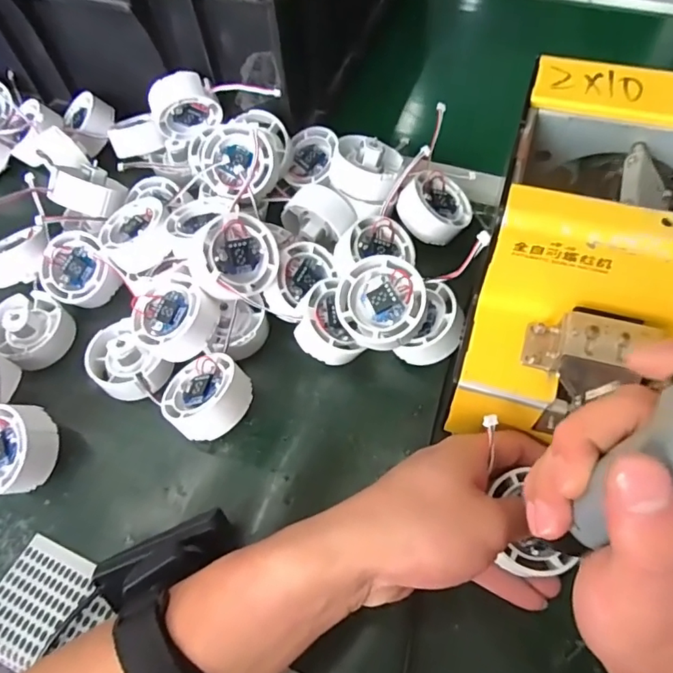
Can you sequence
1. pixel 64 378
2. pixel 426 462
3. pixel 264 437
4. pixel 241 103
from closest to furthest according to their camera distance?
pixel 426 462 < pixel 264 437 < pixel 64 378 < pixel 241 103

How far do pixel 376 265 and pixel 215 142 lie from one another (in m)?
0.168

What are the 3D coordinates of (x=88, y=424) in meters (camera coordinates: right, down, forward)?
(-0.171, 0.061, 0.364)

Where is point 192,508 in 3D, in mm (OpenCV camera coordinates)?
(-90, 108, 330)

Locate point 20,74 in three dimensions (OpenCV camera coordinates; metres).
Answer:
(-0.304, -0.252, 0.509)

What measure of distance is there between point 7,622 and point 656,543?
1.162 feet

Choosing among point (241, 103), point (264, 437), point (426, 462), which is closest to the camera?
point (426, 462)

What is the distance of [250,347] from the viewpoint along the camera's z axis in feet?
1.224

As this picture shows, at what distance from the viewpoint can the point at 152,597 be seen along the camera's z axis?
240mm

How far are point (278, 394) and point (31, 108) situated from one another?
36.0cm

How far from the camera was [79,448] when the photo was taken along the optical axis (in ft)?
1.165

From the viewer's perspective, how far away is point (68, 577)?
348 mm

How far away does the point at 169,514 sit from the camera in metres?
0.326

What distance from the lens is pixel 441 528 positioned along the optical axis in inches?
8.89

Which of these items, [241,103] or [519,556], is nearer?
[519,556]

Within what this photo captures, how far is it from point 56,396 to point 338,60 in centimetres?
39.6

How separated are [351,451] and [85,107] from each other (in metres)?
0.390

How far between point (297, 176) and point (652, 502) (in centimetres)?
36.4

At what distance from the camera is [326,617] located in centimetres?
23.8

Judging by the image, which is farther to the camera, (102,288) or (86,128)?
(86,128)

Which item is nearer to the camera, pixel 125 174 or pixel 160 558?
pixel 160 558

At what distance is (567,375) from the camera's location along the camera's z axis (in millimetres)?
266

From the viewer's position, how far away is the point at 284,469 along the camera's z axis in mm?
336
